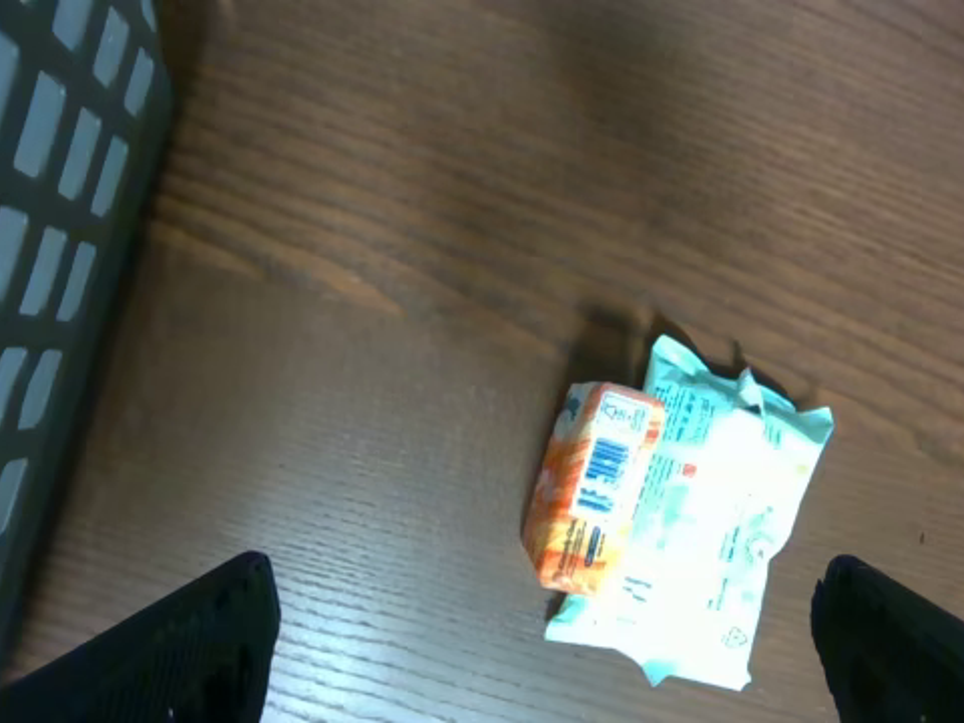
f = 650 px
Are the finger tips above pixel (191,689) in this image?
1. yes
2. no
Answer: 1
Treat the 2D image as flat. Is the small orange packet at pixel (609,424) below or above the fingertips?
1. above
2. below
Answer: 1
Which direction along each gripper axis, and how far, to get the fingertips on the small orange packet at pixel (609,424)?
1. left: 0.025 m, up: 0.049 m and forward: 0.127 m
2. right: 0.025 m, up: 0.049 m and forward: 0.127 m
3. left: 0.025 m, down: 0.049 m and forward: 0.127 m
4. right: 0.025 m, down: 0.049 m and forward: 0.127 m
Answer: 4
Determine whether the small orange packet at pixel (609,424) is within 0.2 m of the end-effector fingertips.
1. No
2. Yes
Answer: 2
